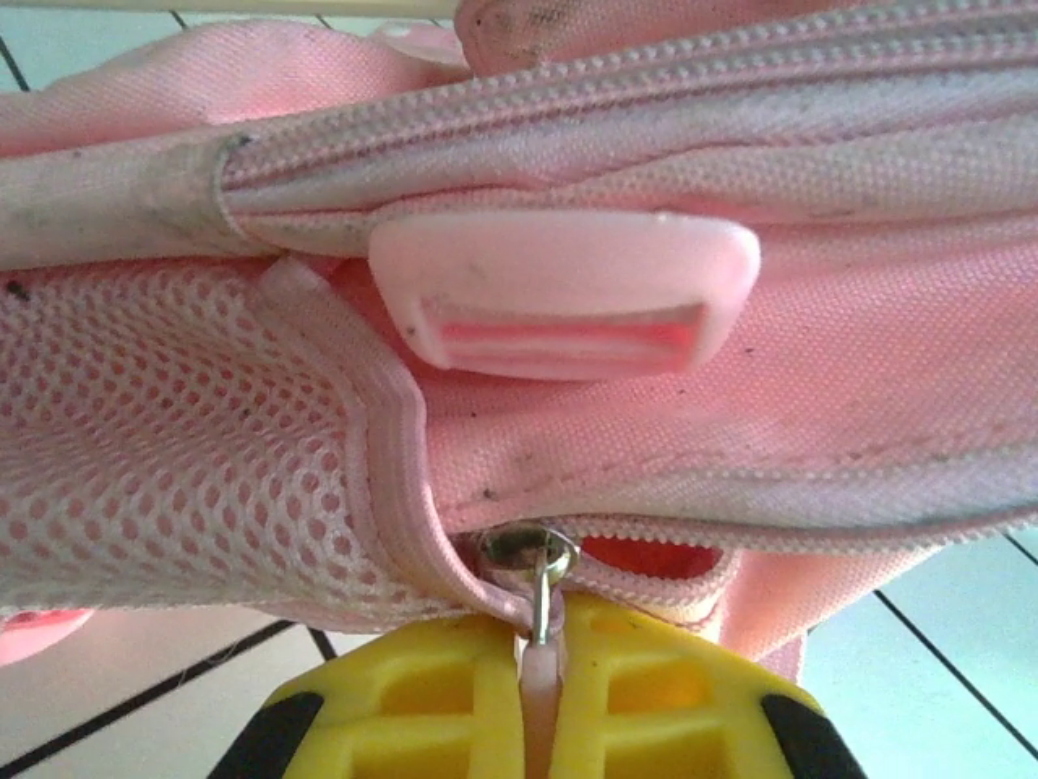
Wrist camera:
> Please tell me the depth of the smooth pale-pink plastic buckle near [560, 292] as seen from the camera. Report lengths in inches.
2.4 inches
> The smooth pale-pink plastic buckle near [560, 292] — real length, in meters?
0.035 meters
